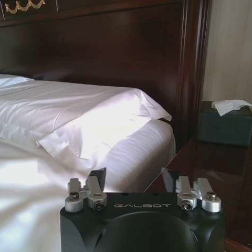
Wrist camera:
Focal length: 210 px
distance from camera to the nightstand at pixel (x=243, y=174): 0.402 m
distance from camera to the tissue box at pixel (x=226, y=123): 0.485 m
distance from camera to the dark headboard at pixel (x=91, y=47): 0.929 m
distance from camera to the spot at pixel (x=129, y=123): 0.636 m
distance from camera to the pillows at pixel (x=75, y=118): 0.516 m
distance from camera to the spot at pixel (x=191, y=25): 0.662 m
